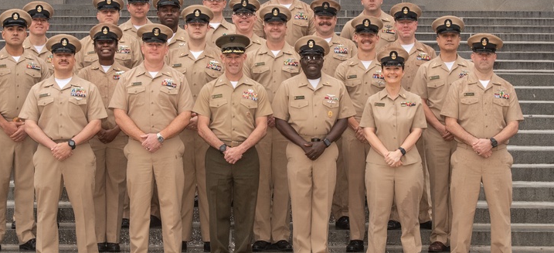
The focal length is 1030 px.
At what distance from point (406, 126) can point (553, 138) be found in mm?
2920

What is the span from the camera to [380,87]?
915 cm

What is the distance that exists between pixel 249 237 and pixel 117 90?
1640 mm

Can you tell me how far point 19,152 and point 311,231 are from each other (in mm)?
2609

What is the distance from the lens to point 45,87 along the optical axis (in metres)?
8.59

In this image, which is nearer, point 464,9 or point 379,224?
point 379,224

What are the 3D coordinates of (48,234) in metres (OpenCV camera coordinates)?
(-1.88, 0.89, 8.48)

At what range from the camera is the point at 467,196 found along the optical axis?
28.1ft

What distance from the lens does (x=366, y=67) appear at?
923 centimetres

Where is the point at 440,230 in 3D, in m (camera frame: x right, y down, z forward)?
(1.42, 0.91, 8.99)

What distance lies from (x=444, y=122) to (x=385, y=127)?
781mm

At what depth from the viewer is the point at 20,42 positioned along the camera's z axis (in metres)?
9.14

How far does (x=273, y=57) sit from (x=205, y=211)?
1522mm

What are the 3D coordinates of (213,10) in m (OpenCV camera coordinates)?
(-0.61, -1.12, 9.94)

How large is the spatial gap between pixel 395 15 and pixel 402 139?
1.59 meters

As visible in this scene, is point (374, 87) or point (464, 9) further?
point (464, 9)

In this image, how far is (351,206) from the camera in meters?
8.90

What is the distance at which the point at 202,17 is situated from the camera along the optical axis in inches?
360

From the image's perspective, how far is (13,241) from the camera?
9108 mm

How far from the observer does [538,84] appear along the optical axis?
12.0 metres

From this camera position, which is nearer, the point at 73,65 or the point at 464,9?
the point at 73,65
